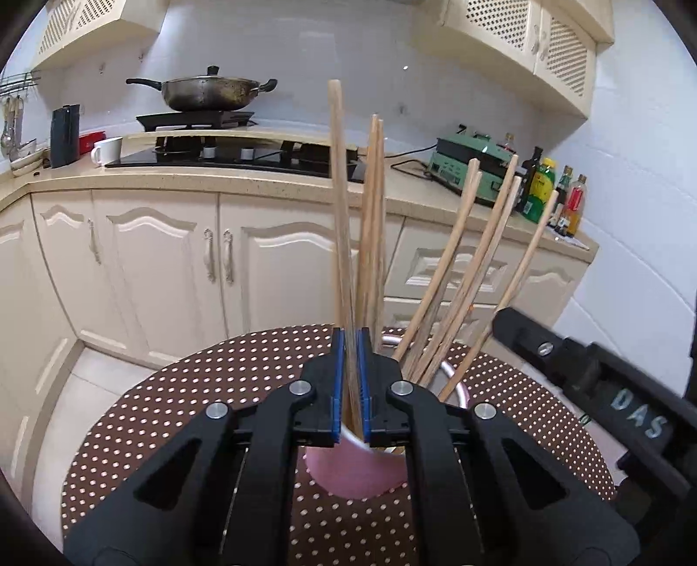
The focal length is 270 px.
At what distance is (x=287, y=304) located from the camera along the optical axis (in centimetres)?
66.1

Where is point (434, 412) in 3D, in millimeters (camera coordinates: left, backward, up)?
(-24, -66, -40)

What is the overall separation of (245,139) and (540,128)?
130.2 centimetres

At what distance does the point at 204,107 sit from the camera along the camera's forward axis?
0.562 metres

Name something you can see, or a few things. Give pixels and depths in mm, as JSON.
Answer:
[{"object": "pink cup", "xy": [355, 476], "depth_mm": 116}, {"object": "table", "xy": [209, 392], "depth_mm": 198}]

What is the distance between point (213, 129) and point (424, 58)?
852mm

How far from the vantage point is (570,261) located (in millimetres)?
699

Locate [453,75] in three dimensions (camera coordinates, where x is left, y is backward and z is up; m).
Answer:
(-0.428, -0.845, 0.800)

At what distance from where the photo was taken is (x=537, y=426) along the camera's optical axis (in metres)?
0.210

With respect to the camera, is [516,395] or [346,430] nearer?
[346,430]

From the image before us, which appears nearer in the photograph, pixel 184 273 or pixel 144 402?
pixel 144 402

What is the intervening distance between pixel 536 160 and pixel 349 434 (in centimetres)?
104.6

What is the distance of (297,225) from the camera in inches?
21.80

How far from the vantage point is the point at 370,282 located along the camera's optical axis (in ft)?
0.455

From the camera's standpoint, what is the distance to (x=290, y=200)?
1.709 ft

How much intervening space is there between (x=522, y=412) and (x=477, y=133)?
3.701 ft

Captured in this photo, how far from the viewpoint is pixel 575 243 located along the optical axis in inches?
27.57

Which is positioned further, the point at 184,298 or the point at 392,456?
the point at 184,298
